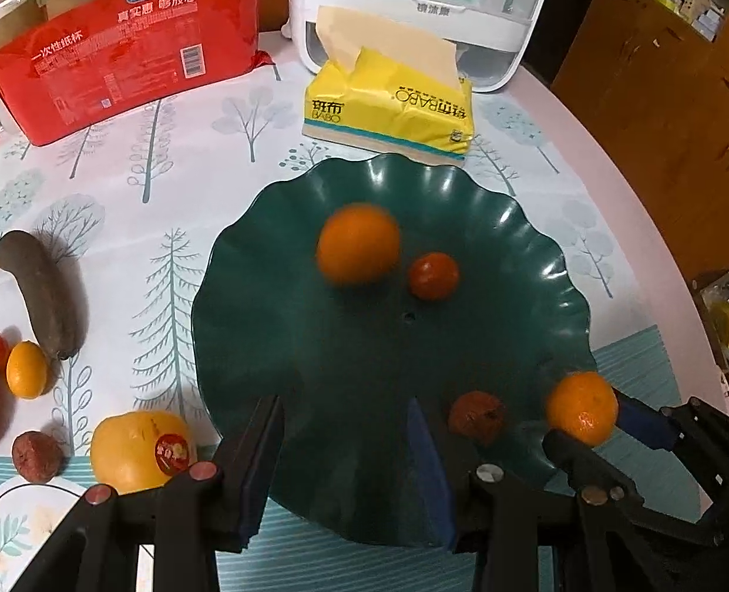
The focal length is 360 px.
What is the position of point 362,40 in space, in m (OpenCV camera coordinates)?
(0.002, -0.203, 0.236)

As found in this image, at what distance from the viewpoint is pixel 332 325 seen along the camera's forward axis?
0.663ft

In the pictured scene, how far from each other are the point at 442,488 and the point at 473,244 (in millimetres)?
194

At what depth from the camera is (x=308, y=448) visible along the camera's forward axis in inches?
6.43

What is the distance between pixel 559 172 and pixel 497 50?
0.475ft

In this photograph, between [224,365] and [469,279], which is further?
[469,279]

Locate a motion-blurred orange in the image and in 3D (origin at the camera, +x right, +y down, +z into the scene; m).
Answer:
(358, 244), at (-0.003, -0.026, 0.183)

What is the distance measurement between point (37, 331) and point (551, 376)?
0.322 m

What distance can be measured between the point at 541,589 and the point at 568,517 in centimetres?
16.5

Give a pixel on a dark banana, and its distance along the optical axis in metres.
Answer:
[44, 297], 0.159 metres

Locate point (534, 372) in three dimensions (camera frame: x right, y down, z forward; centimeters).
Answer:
(10.6, 4.6, 20.4)

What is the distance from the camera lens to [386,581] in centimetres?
14.5

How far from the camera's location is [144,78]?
26.1 cm

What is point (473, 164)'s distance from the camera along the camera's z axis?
294mm

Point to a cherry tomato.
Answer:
(433, 275)

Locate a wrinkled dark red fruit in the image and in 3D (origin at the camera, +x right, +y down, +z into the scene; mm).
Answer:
(479, 414), at (57, 58, 165)

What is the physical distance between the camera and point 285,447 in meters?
0.158

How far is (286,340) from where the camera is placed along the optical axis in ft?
0.635

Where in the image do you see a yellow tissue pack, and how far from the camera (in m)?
(390, 109), 0.244 m

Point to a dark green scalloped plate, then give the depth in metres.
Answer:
(285, 297), 0.205 metres

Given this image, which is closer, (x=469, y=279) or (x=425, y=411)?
(x=425, y=411)

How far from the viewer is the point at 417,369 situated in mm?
196

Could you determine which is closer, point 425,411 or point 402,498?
point 425,411
